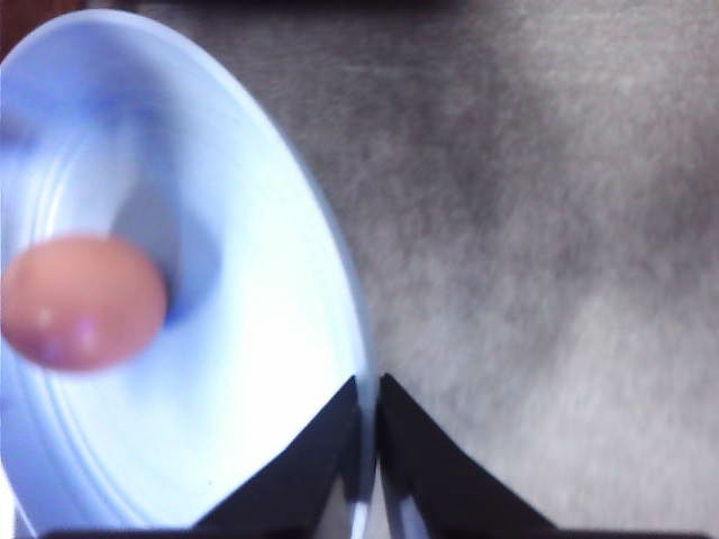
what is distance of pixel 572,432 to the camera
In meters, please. I'd estimate 0.158 m.
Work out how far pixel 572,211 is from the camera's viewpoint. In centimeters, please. Depth: 15.0 cm.
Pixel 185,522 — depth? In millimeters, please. Pixel 185,522 sits about 170 mm away.
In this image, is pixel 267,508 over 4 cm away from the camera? Yes
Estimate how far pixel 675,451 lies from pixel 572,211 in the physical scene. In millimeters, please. approx 73 mm
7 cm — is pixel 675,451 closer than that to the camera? No
